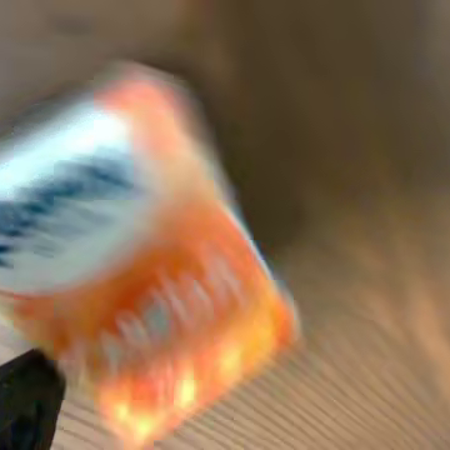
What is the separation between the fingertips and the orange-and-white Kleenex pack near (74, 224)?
The fingertips are 51 millimeters from the orange-and-white Kleenex pack near (74, 224).
